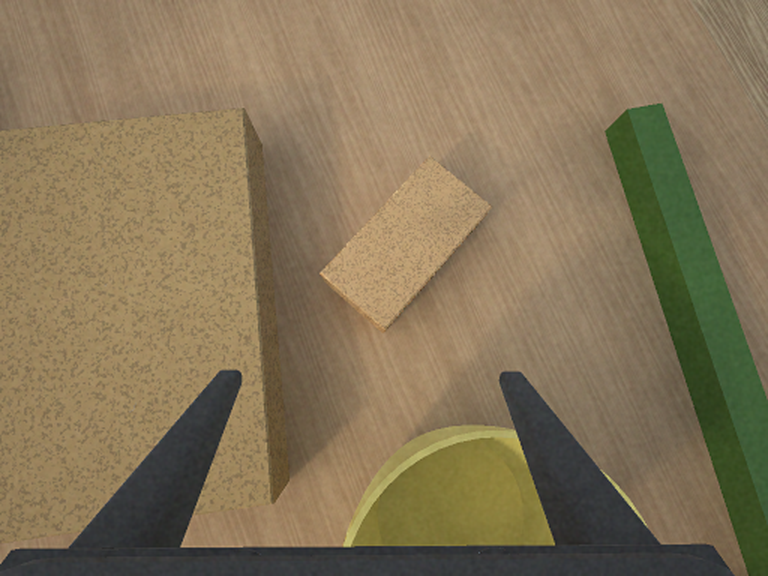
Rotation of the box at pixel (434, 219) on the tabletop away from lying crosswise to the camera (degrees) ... 49
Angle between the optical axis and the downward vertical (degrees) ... 10
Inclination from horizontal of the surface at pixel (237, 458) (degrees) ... 0
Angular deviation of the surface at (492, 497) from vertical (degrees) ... 90
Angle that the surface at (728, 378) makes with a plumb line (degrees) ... 89
